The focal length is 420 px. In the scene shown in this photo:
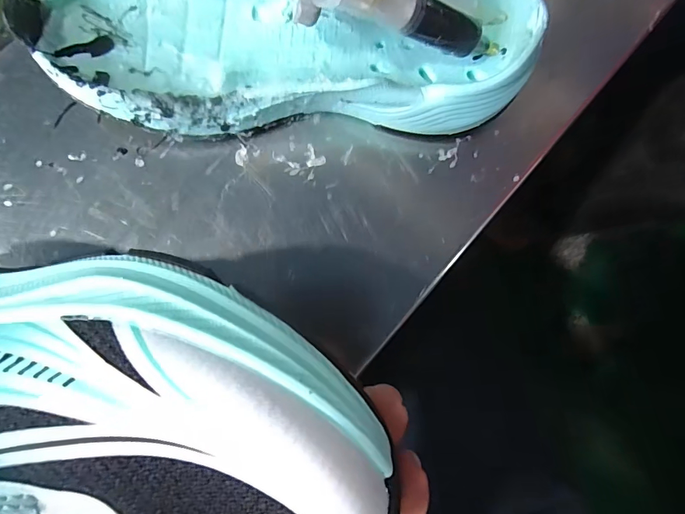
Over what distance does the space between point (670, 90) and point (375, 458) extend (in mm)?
661

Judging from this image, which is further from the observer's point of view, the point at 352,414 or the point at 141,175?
the point at 141,175

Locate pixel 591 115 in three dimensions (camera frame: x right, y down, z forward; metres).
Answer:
(0.572, -0.327, 0.997)

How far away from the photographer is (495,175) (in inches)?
8.64

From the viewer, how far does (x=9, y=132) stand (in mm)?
195

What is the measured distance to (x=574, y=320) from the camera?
1.114m

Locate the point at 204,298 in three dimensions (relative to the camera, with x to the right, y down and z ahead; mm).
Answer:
(-35, 10, 103)

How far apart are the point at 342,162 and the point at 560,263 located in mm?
1059

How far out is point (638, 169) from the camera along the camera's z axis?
0.600m

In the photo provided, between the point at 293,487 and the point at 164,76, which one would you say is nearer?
the point at 293,487

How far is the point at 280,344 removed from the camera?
0.335 feet

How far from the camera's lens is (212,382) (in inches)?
3.70

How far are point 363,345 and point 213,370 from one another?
0.111 metres

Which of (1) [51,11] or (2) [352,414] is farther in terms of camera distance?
(1) [51,11]

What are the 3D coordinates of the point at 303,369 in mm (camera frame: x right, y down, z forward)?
(-10, 27, 101)

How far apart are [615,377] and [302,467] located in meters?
1.203

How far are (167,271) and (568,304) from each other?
1190 mm

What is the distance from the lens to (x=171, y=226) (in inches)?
7.76

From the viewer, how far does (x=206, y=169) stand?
7.99 inches

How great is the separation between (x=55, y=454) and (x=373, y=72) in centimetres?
18.4

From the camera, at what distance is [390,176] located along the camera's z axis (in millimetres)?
212
